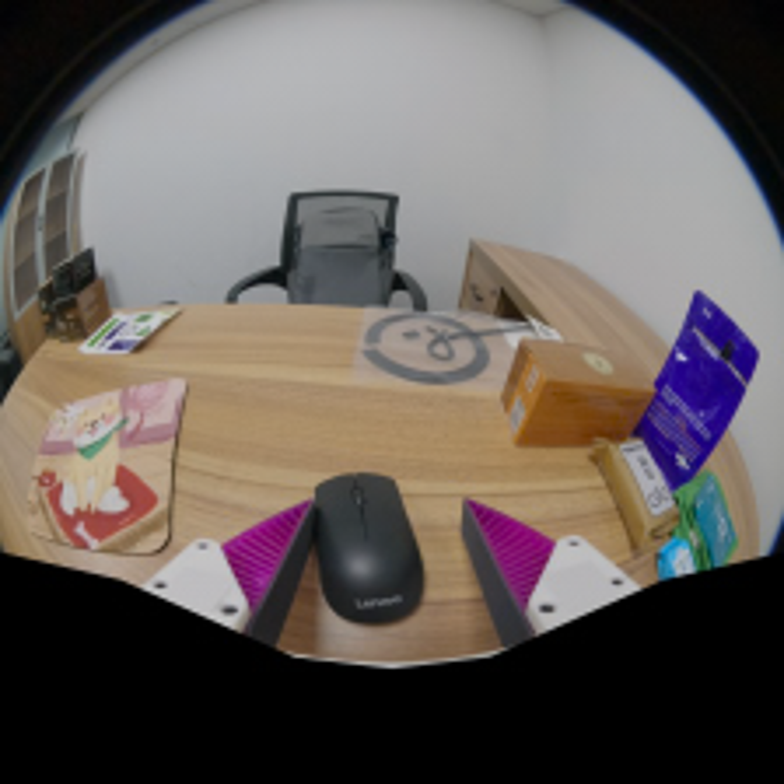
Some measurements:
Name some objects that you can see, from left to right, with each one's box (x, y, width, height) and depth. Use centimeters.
- black office chair: [224, 192, 203, 120]; 92.0 cm
- black computer mouse: [315, 472, 109, 151]; 13.4 cm
- transparent plastic sheet: [354, 308, 188, 84]; 37.1 cm
- brown cardboard box: [500, 340, 154, 104]; 22.3 cm

